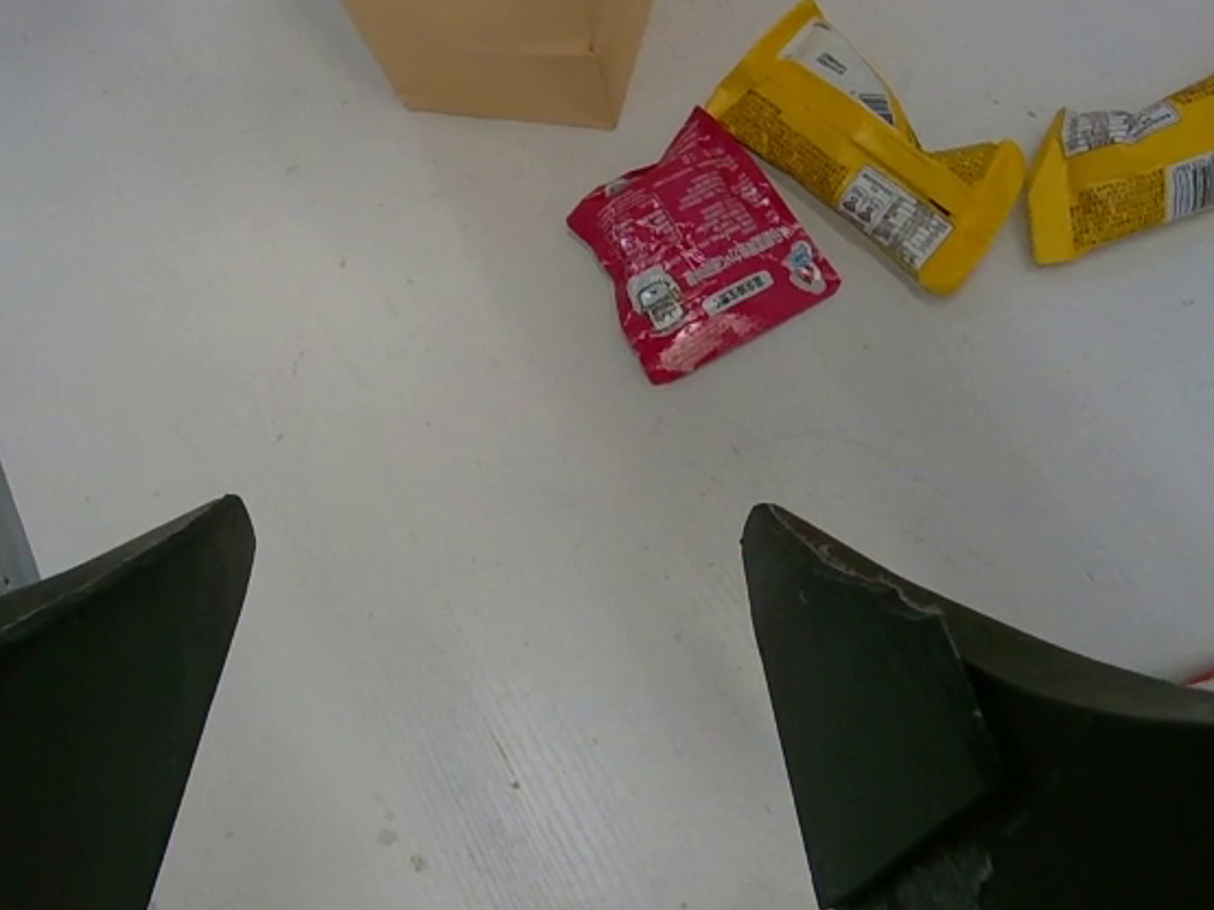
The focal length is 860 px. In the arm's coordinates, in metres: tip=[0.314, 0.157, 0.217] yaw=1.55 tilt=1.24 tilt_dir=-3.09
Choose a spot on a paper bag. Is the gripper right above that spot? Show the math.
Paper bag: pixel (499, 1)
Going straight down, the gripper lands at: (619, 642)
Offset right in the picture: about -0.031 m
Offset up in the picture: about 0.244 m
Picture right, in the arm's axes = (cos(yaw), sin(yaw)) = (cos(1.55), sin(1.55)) = (0.021, 1.000)
Picture up, in the arm's axes = (-sin(yaw), cos(yaw)) = (-1.000, 0.021)
Move = offset right * picture right + offset up * picture up = -0.031 * (0.021, 1.000) + 0.244 * (-1.000, 0.021) = (-0.245, -0.026) m
Goal = tip + move = (0.314, 0.157) + (-0.245, -0.026) = (0.069, 0.131) m
Length of the move = sqrt((-0.245)^2 + (-0.026)^2) = 0.246 m
Lined up (within 0.02 m)? 0.246 >= 0.02, so no
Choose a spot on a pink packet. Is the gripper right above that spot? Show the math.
Pink packet: pixel (709, 257)
Going straight down, the gripper lands at: (619, 642)
Offset right in the picture: about 0.045 m
Offset up in the picture: about 0.156 m
Picture right, in the arm's axes = (cos(yaw), sin(yaw)) = (cos(1.55), sin(1.55)) = (0.021, 1.000)
Picture up, in the arm's axes = (-sin(yaw), cos(yaw)) = (-1.000, 0.021)
Move = offset right * picture right + offset up * picture up = 0.045 * (0.021, 1.000) + 0.156 * (-1.000, 0.021) = (-0.155, 0.048) m
Goal = tip + move = (0.314, 0.157) + (-0.155, 0.048) = (0.159, 0.205) m
Length of the move = sqrt((-0.155)^2 + 0.048^2) = 0.162 m
Lined up (within 0.02 m)? 0.162 >= 0.02, so no
